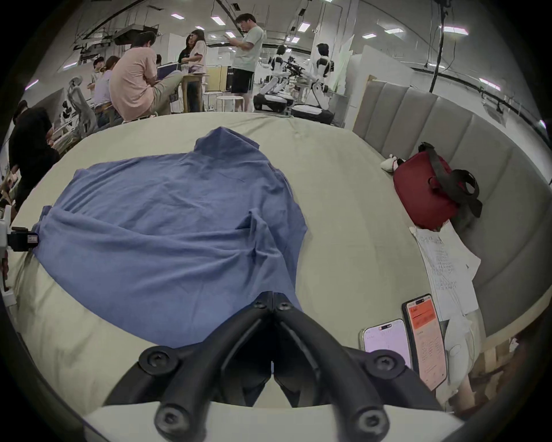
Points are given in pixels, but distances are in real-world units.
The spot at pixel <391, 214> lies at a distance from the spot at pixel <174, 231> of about 0.407 m.
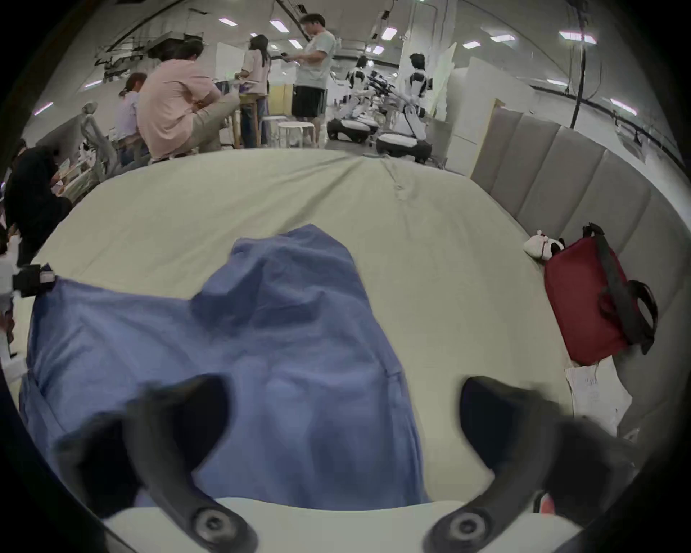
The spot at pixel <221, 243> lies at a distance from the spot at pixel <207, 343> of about 0.151 m.
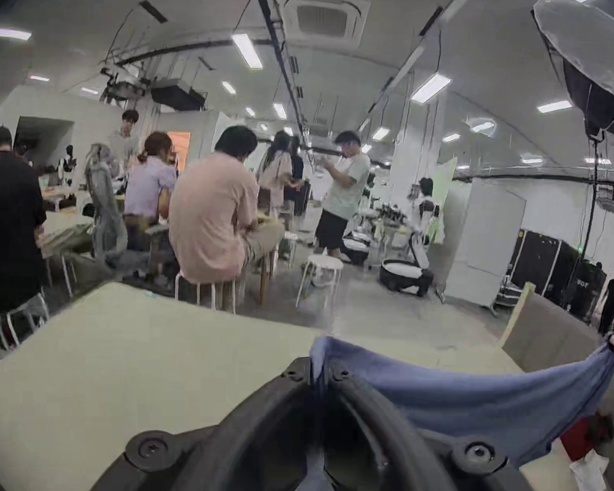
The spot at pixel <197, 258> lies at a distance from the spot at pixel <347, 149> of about 1.669 m.
